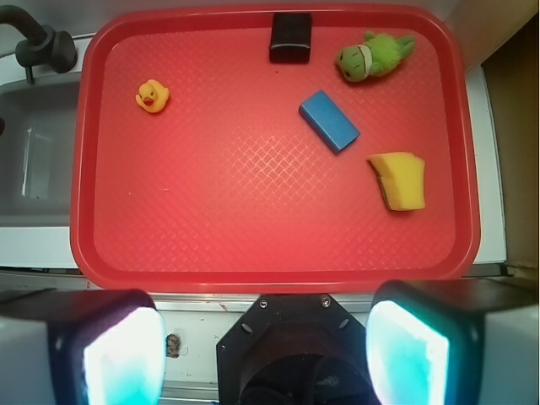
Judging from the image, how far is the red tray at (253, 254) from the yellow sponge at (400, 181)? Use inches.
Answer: 6.1 inches
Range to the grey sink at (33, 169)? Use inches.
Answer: 12.1 inches
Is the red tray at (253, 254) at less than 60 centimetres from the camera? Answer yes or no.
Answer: yes
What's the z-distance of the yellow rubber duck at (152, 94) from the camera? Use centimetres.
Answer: 28.0 centimetres
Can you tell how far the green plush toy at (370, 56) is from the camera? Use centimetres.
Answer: 26.2 centimetres
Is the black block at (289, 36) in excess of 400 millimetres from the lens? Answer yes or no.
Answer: no
